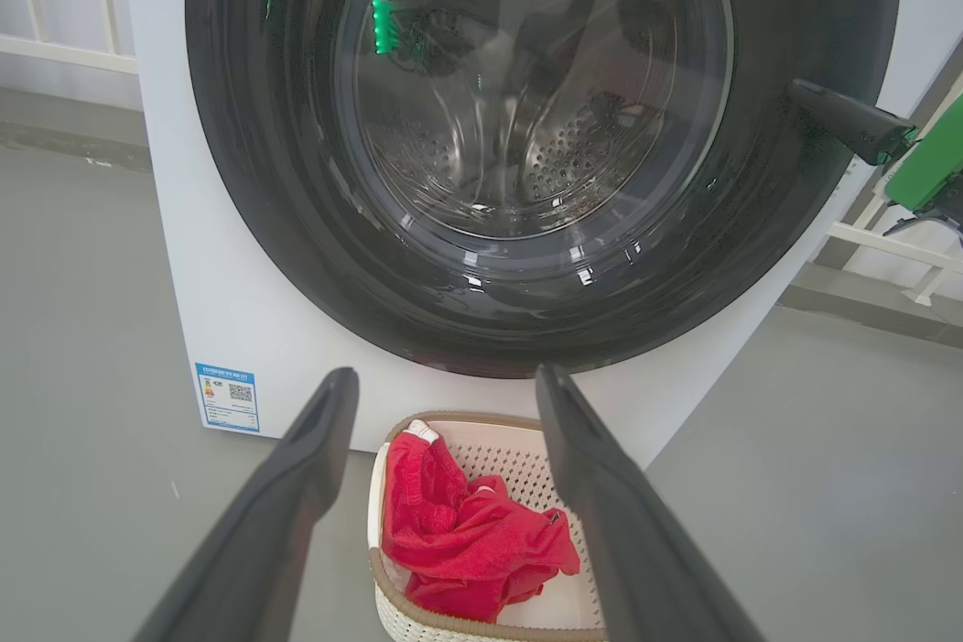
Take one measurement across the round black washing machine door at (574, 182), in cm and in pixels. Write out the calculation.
Physical size ≈ 48.0 cm
Opposite edges: (224, 182), (836, 182)
Size in the image = 836 − 224 = 612 px
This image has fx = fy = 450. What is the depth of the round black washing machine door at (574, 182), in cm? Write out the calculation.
Distance from the camera = focal length × physical size / size in the image = 450 × 48.0 / 612 = 35.3 cm
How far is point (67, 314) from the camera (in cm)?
73.3
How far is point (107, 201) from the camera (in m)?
1.014
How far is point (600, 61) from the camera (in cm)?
34.8
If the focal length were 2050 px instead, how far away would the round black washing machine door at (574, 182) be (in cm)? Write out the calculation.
Distance from the camera = focal length × physical size / size in the image = 2050 × 48.0 / 612 = 160.8 cm
